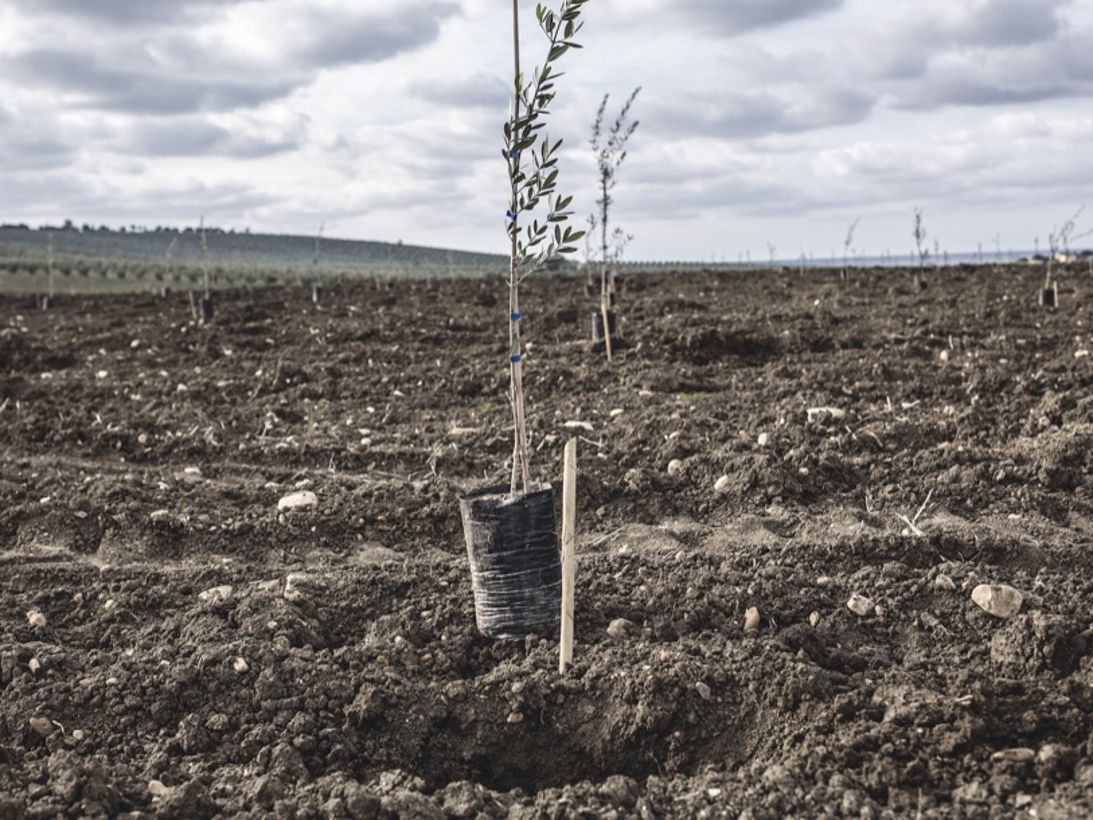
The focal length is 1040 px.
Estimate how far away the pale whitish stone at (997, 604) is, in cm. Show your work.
Endpoints: (971, 590), (1021, 607)
Physical size ≈ 21.2 cm
Size in pixels = √((1021 − 971)² + (607 − 590)²) = 53 px
Distance from the camera = focal length × physical size / size in pixels = 1040 × 21.2 / 53 = 416.0 cm
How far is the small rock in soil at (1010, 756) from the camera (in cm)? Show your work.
Endpoints: (991, 755), (1035, 755)
Physical size ≈ 13.6 cm
Size in pixels = 1035 − 991 = 44 px
Distance from the camera = focal length × physical size / size in pixels = 1040 × 13.6 / 44 = 321.5 cm
